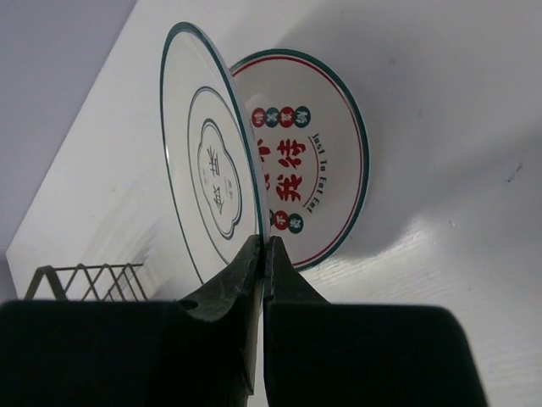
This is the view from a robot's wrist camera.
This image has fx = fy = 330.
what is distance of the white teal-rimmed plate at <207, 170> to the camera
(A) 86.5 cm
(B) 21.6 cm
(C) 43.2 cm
B
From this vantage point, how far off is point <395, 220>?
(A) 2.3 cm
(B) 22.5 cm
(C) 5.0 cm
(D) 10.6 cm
B
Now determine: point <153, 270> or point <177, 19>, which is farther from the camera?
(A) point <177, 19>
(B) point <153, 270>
B
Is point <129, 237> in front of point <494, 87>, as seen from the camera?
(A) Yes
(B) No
B
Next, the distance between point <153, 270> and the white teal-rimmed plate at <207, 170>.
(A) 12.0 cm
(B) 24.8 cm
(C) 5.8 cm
B
